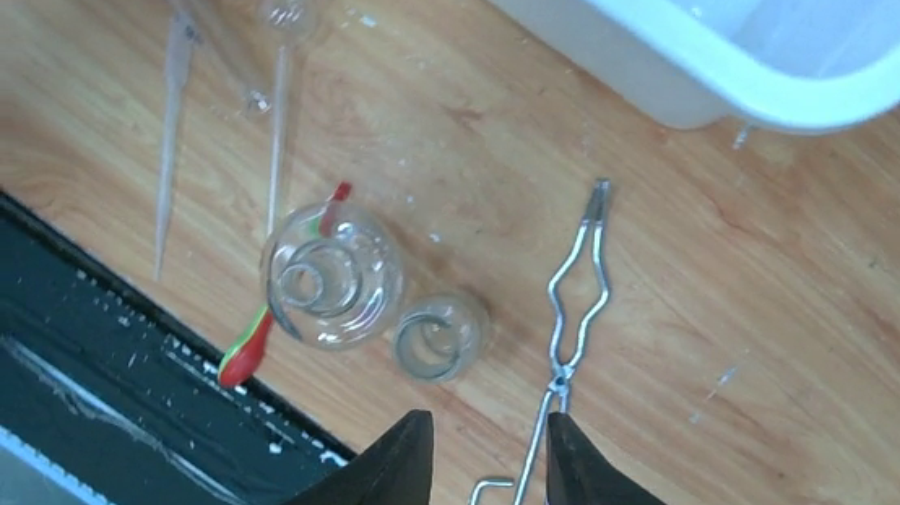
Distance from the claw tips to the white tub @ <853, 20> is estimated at 21.1cm.
